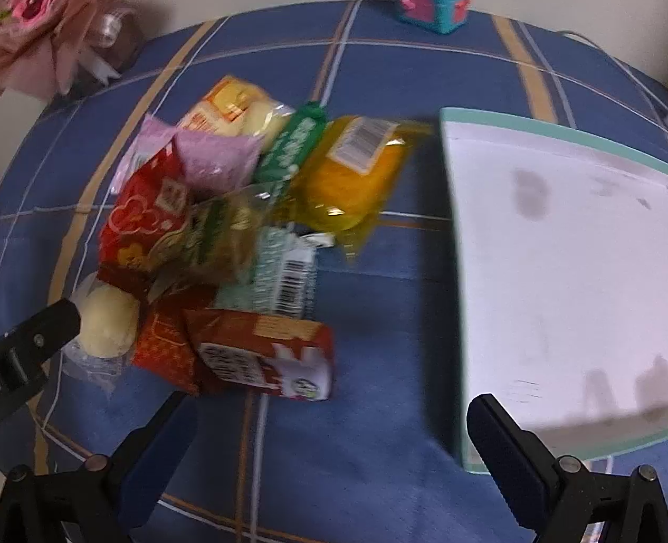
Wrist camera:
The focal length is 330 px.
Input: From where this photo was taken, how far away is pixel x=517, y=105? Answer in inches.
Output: ~9.4 inches.
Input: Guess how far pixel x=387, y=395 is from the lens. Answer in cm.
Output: ~16.8 centimeters.
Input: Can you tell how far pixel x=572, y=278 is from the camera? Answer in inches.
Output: ~7.0 inches.
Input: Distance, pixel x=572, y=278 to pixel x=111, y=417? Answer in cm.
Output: ~34.0 centimeters.
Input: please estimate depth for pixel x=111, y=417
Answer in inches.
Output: ~7.0 inches.
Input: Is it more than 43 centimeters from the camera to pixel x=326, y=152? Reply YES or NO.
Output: NO.
